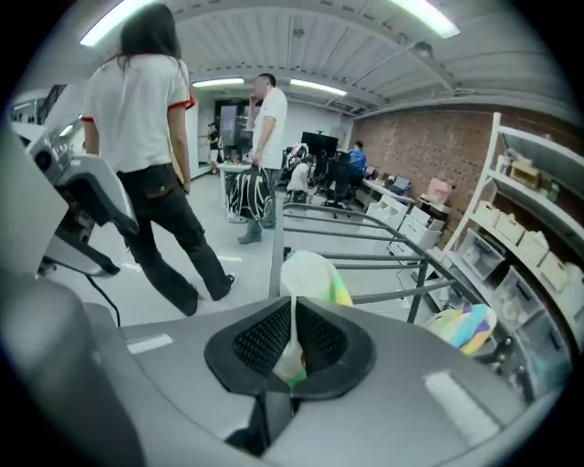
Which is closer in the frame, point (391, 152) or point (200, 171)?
point (391, 152)

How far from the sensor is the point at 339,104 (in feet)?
10.50

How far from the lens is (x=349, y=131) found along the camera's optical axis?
3990mm

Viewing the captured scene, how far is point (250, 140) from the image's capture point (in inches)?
93.18

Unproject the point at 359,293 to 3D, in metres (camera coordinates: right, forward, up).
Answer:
(0.621, 1.162, -0.593)

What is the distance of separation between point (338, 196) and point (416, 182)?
4.636 ft

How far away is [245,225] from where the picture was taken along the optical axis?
185.2 cm

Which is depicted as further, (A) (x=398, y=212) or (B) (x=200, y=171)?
(B) (x=200, y=171)

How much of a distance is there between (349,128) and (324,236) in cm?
437.4

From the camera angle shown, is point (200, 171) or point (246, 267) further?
point (200, 171)

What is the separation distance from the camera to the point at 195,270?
110.7 centimetres

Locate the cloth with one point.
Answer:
[292,342]

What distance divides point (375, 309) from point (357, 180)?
94.57 inches

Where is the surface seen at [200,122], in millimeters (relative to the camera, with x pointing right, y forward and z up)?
(-2977, 3230, 3431)

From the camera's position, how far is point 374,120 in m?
2.83

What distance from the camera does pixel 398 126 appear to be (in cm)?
208.3

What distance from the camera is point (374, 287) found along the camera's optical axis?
1232 mm

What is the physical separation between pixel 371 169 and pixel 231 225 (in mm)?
3298
